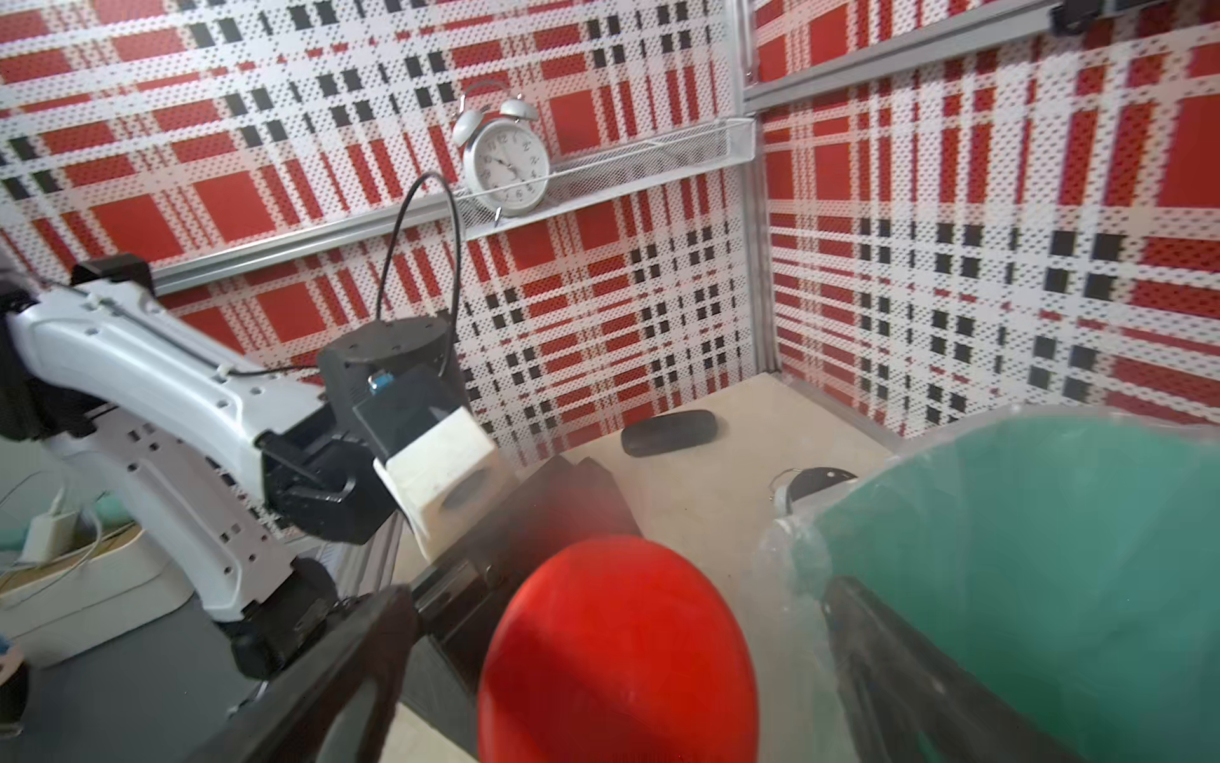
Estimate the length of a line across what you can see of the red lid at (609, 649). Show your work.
Real span: about 5.7 cm
Edges: (489, 649), (748, 649)
Span in the image = 748 - 489 = 259 px
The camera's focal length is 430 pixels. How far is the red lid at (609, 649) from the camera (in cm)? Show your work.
Depth = focal length * real span / span in the image = 430 * 5.7 / 259 = 9.5 cm
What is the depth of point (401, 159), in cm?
60.7
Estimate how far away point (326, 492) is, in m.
0.252
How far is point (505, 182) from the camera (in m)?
0.579
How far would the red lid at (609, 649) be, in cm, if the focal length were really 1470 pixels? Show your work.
Depth = focal length * real span / span in the image = 1470 * 5.7 / 259 = 32.4 cm
